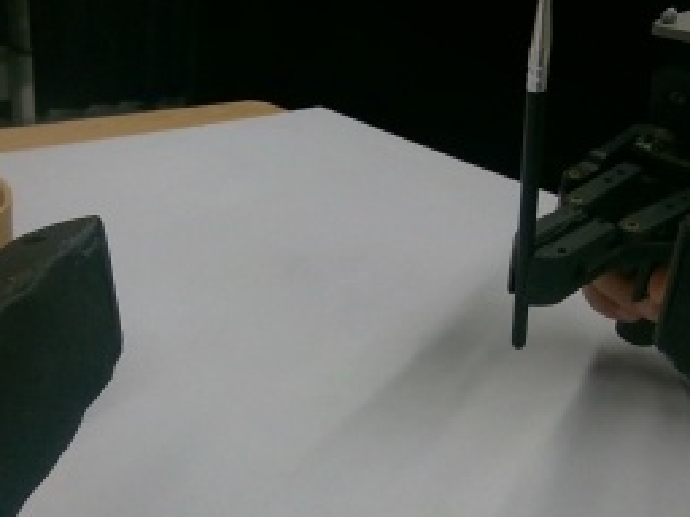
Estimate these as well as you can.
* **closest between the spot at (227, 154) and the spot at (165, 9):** spot at (227, 154)
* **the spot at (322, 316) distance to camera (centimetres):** 32.6
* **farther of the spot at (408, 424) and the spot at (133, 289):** spot at (133, 289)
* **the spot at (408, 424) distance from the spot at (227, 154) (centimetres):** 33.4
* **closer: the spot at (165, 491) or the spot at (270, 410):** spot at (165, 491)
